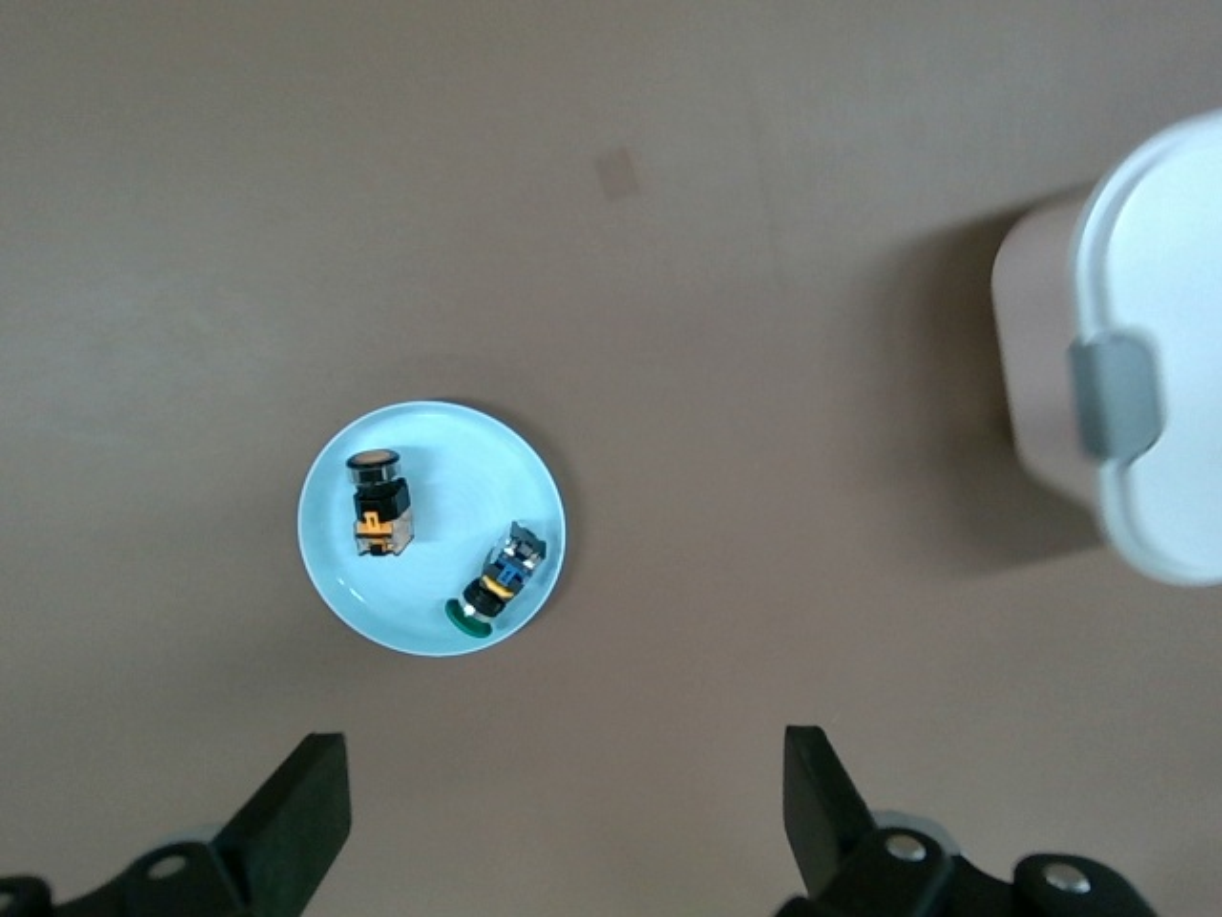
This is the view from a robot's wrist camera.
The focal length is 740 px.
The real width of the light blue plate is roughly 18.5 centimetres.
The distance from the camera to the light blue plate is 52.4 centimetres.
